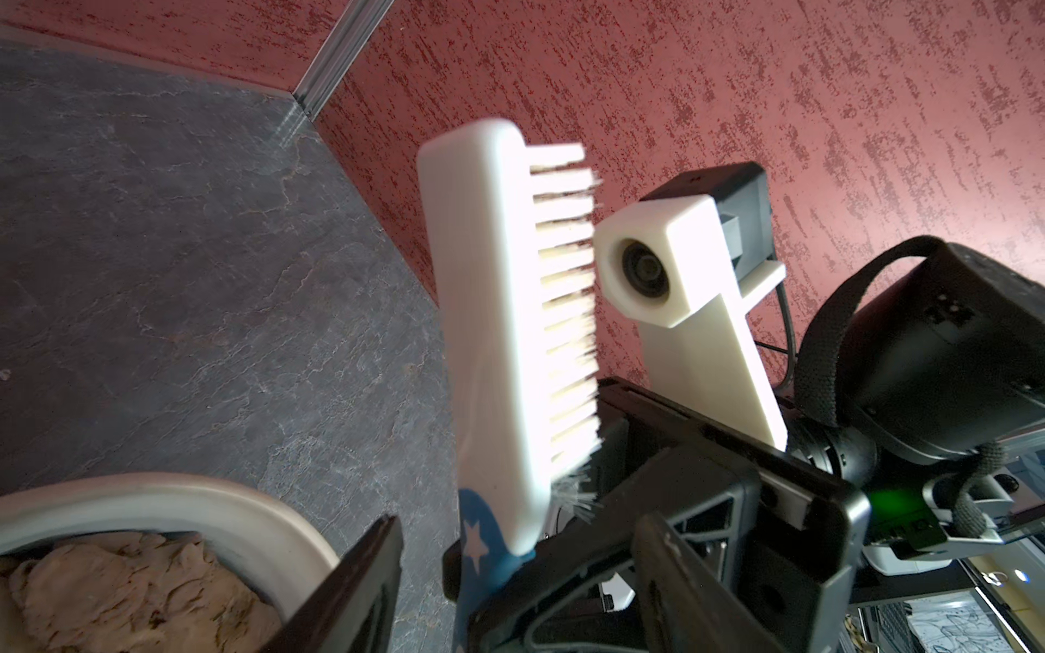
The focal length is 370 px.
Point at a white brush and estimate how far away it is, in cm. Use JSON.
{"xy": [509, 207], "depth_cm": 7.3}
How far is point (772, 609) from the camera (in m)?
0.11
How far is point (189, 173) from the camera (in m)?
0.41
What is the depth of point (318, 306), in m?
0.46
